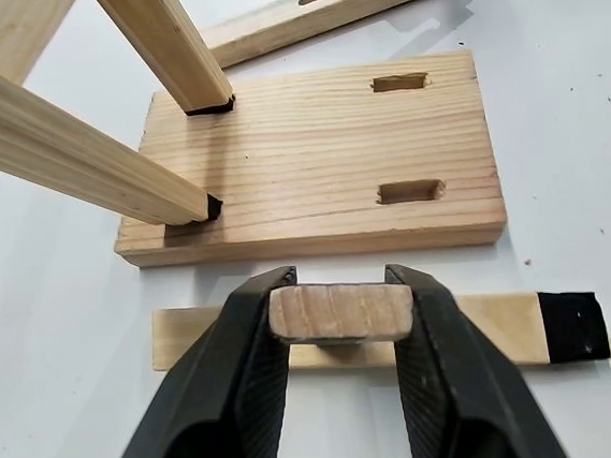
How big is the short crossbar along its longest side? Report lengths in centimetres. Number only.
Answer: 3.2
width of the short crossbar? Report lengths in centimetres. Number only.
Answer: 1.3
